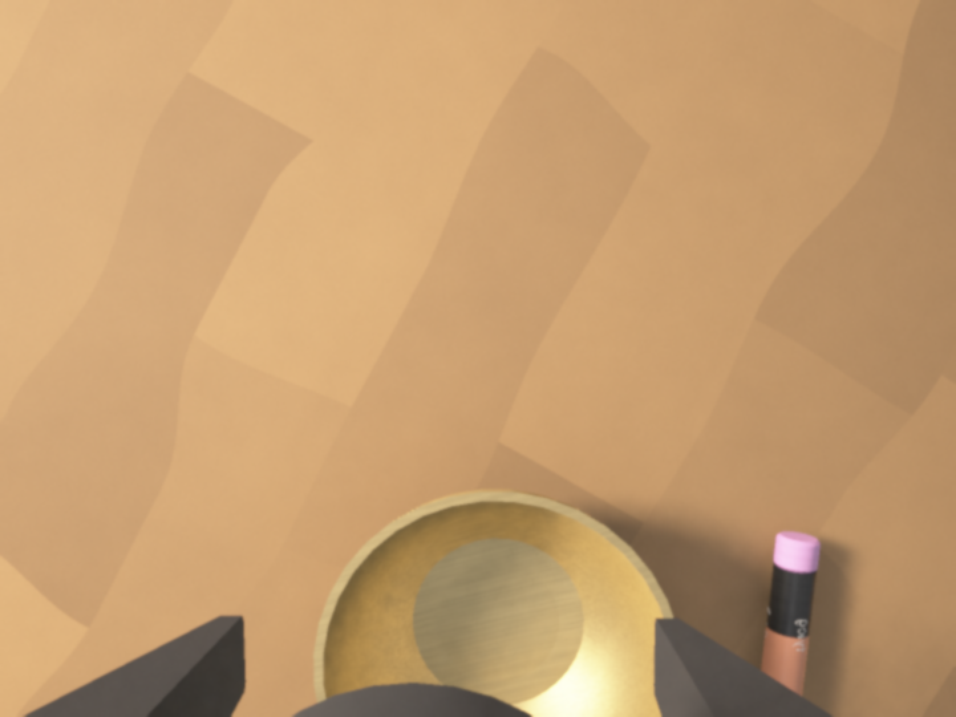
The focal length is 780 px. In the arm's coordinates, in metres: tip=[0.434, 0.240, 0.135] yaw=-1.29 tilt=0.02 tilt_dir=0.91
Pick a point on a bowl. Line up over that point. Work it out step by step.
Bowl: pixel (497, 608)
Spot straight below the gripper: (472, 512)
Error right in the picture ≈ 0.007 m
Error up in the picture ≈ -0.040 m
Picture right, in the arm's axes = (cos(yaw), sin(yaw)) = (cos(-1.29), sin(-1.29)) = (0.277, -0.961)
Picture up, in the arm's axes = (-sin(yaw), cos(yaw)) = (0.961, 0.277)
Move = error right × picture right + error up × picture up = 0.007 × (0.277, -0.961) + (-0.040) × (0.961, 0.277) = (-0.037, -0.018) m
New position = tip + move = (0.434, 0.240) + (-0.037, -0.018) = (0.397, 0.222) m
Distance to move = √((-0.037)² + (-0.018)²) = 0.041 m
Lined up before moving (within 0.02 m)? 0.041 ≥ 0.02, so no
